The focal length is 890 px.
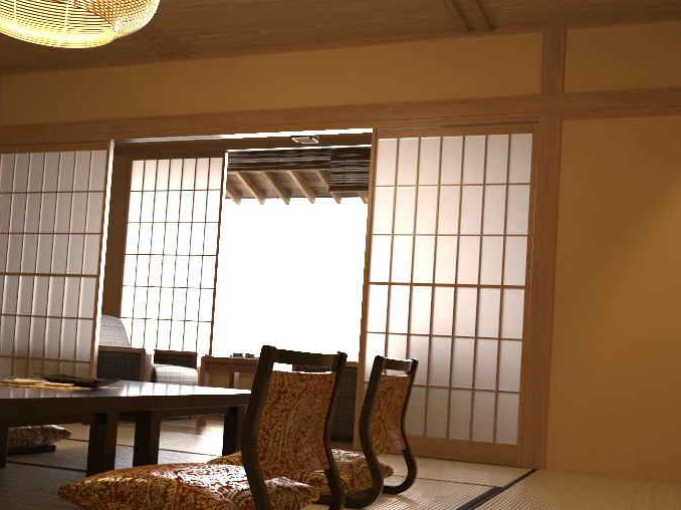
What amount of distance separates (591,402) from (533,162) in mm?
1373

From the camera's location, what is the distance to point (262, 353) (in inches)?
91.5

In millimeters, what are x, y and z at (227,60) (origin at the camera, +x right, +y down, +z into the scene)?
(-740, -1265, 5879)

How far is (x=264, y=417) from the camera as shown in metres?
2.36

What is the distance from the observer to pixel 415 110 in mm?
5364

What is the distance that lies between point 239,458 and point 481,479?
144 cm

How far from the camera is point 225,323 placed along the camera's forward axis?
1433 cm

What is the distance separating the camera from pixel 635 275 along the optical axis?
4.82 meters

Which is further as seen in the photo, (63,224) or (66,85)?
(63,224)

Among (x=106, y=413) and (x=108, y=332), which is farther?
(x=108, y=332)

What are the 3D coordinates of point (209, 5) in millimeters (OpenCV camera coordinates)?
(-751, -1423, 5165)

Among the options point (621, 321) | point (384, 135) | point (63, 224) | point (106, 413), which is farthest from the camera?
point (63, 224)

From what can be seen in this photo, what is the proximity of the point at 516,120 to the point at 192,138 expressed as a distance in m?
2.14

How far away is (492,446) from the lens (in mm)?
4967

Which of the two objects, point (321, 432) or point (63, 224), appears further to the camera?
point (63, 224)

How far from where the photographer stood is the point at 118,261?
26.2 ft

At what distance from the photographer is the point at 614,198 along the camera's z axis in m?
4.91

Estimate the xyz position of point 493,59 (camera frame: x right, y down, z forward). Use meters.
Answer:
(0.88, -1.12, 5.25)

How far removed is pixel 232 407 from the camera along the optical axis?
3.90m

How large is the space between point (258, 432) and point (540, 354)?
114 inches

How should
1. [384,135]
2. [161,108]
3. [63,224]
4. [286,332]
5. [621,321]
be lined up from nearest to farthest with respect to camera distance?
[621,321]
[384,135]
[161,108]
[63,224]
[286,332]

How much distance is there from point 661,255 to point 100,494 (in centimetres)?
340

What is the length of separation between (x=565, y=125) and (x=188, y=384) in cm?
338
